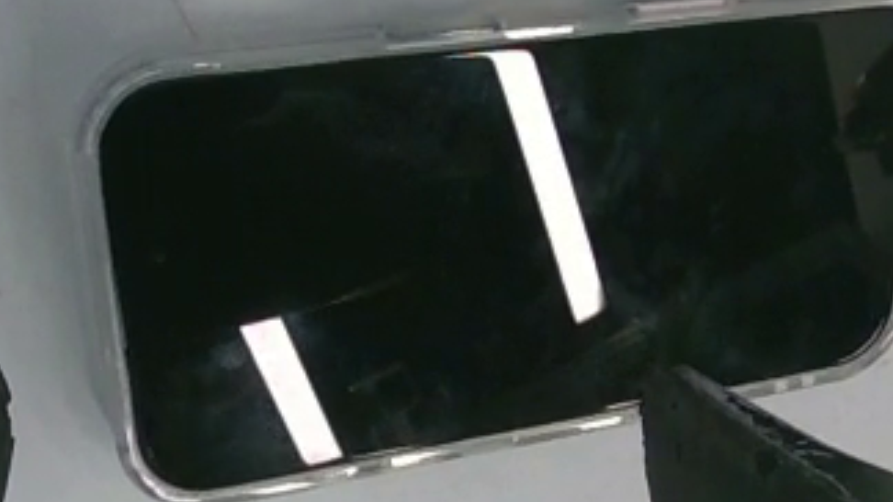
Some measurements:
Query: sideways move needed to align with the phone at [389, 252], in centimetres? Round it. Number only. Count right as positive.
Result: 1
